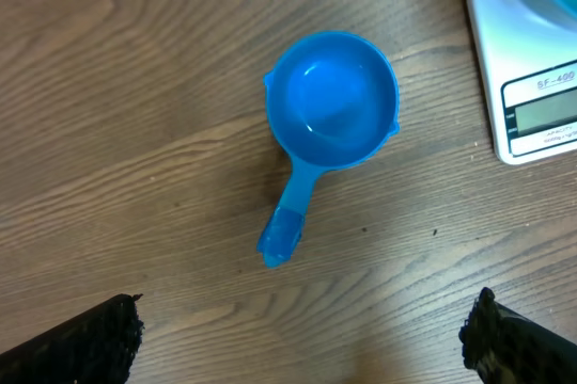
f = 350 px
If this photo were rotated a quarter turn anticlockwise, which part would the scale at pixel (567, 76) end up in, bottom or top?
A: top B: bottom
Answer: A
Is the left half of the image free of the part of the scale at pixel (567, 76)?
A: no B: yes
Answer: B
